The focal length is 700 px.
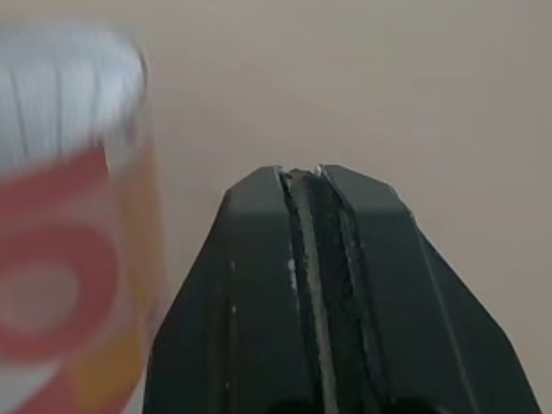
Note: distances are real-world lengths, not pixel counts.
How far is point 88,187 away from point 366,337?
95 mm

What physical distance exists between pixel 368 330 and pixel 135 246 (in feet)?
0.36

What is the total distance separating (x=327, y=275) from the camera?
0.230 ft

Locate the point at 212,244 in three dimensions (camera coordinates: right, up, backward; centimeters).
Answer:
(-0.7, -0.4, -7.6)

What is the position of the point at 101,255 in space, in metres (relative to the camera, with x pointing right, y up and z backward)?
(-0.039, -0.011, -0.158)

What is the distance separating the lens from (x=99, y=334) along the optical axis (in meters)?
0.17

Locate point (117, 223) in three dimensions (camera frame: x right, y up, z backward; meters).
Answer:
(-0.036, -0.003, -0.158)

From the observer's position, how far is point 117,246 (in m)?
0.16

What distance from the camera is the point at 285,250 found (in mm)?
72

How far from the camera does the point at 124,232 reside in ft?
0.53

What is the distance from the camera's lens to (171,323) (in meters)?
0.07

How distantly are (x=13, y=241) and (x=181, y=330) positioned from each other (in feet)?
0.29

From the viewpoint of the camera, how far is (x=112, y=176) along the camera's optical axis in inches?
5.86

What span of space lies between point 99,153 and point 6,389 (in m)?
0.07

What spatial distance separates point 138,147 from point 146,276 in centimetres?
3.8

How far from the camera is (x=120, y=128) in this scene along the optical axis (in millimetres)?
146

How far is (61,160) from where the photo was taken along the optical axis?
137 millimetres
